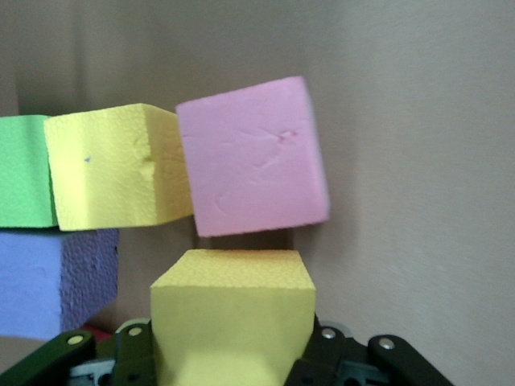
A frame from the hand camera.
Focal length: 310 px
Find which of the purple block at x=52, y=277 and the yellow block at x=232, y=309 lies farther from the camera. The purple block
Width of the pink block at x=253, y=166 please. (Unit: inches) 2.3 inches
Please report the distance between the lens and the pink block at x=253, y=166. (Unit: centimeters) 13.4 centimeters
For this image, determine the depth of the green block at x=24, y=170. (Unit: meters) 0.153 meters
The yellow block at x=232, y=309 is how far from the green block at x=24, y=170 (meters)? 0.125 meters
